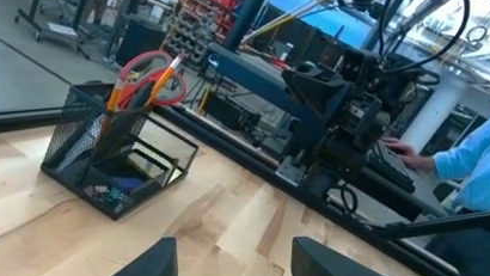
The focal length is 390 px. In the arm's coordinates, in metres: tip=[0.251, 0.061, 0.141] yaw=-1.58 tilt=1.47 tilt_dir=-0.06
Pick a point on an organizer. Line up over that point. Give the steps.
Organizer: pixel (69, 147)
Where the gripper would land: below the image
Gap right in the image ≈ -0.099 m
Gap up in the image ≈ 0.279 m
Image right, in the arm's axes = (cos(yaw), sin(yaw)) = (cos(-1.58), sin(-1.58)) = (-0.009, -1.000)
Image up, in the arm's axes = (-sin(yaw), cos(yaw)) = (1.000, -0.009)
Move = gap right × image right + gap up × image up = -0.099 × (-0.009, -1.000) + 0.279 × (1.000, -0.009) = (0.280, 0.096) m
Target = tip + move = (0.251, 0.061) + (0.280, 0.096) = (0.531, 0.157) m
Length of the move = √(0.280² + 0.096²) = 0.296 m
Lined up already (within 0.02 m)? 0.296 ≥ 0.02, so no
